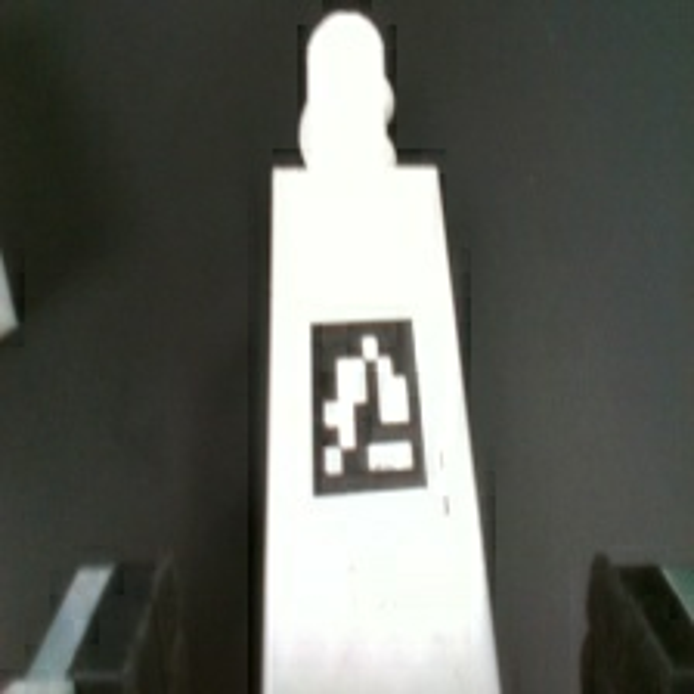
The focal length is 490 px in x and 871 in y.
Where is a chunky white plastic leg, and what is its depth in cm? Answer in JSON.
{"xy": [376, 574], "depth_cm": 7.7}
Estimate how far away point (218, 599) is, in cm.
10.7
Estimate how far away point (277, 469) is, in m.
0.082
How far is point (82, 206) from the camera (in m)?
0.136
